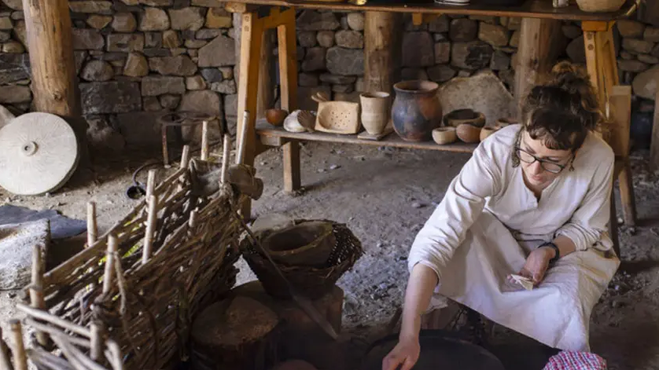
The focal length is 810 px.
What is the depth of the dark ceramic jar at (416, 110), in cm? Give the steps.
Edges: (416, 80), (416, 141)
Actual span ≈ 36.3 cm
Span in pixels = 141 - 80 = 61 px
Depth = focal length * actual span / span in pixels = 810 * 36.3 / 61 = 482.0 cm
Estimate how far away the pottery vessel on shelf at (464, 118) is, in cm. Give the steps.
Edges: (442, 117), (485, 118)
Actual span ≈ 26.4 cm
Span in pixels = sqrt((485 - 442)^2 + (118 - 117)^2) = 43 px
Depth = focal length * actual span / span in pixels = 810 * 26.4 / 43 = 497.3 cm
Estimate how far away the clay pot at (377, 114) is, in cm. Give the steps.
Edges: (375, 91), (375, 137)
Actual span ≈ 27.9 cm
Span in pixels = 137 - 91 = 46 px
Depth = focal length * actual span / span in pixels = 810 * 27.9 / 46 = 491.3 cm
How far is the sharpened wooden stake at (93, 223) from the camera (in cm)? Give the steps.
Edges: (91, 200), (92, 245)
Actual span ≈ 14.0 cm
Span in pixels = sqrt((92 - 91)^2 + (245 - 200)^2) = 45 px
Depth = focal length * actual span / span in pixels = 810 * 14.0 / 45 = 252.0 cm
